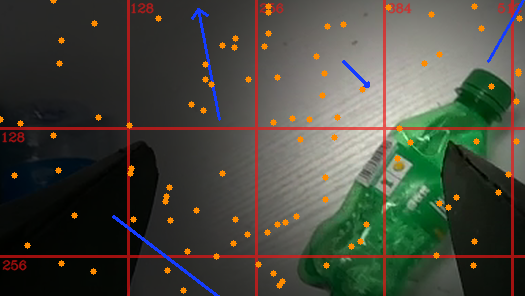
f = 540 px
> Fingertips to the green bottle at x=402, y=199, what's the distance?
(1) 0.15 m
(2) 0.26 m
1
